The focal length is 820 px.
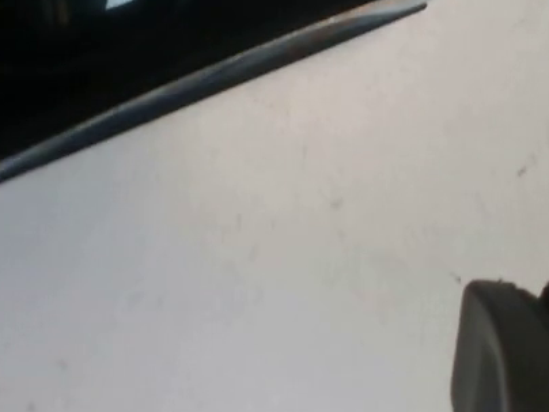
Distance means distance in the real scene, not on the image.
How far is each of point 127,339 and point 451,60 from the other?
132 mm

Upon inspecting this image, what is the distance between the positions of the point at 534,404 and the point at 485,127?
18.0 cm

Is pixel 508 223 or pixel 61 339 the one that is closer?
pixel 61 339

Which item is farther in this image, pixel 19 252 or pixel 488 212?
pixel 488 212

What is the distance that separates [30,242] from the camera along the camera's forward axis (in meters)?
0.168

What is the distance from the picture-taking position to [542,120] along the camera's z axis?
266 mm

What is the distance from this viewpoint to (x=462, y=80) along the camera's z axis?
248 millimetres

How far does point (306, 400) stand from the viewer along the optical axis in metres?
0.197

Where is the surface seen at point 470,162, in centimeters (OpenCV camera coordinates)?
(5.7, -1.3, 24.4)

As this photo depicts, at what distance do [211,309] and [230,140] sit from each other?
4.1 centimetres

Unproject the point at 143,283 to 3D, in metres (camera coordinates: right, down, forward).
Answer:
(-0.029, 0.017, 0.179)

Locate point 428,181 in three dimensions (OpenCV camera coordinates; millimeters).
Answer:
(43, -7, 233)

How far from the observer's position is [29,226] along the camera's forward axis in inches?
6.62

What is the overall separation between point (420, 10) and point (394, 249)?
0.073 meters

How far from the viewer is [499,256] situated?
9.60 inches

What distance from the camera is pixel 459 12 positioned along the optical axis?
253mm

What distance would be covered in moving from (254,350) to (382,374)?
38mm

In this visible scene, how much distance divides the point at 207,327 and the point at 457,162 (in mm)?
96

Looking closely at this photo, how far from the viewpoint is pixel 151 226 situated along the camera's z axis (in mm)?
183

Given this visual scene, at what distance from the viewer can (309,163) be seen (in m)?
0.210
